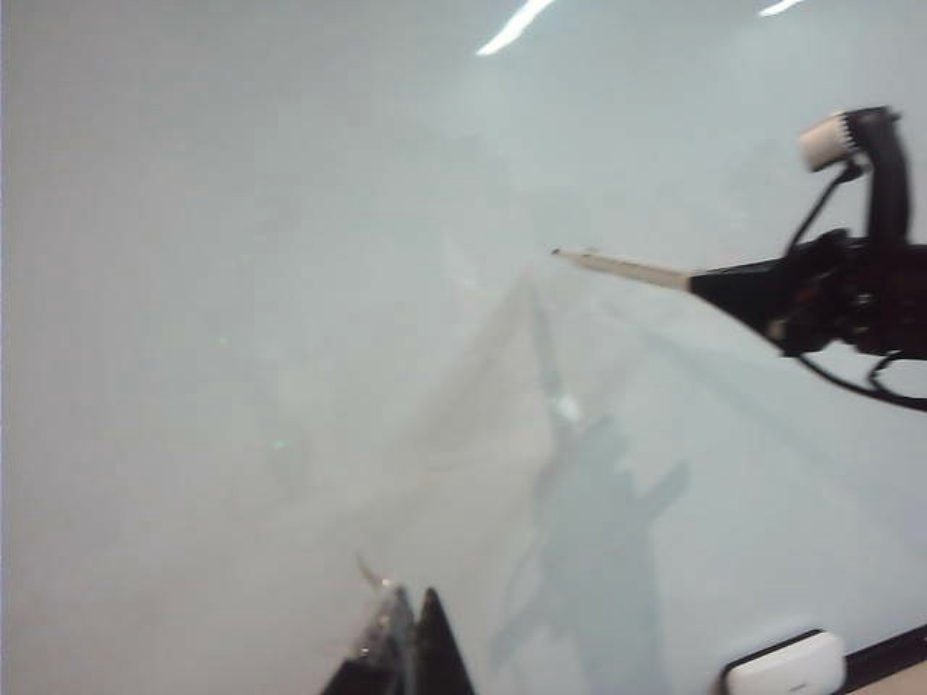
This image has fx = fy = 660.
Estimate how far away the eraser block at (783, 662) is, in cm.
70.6
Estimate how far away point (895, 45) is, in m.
0.594
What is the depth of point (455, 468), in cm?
55.1
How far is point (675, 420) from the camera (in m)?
0.601
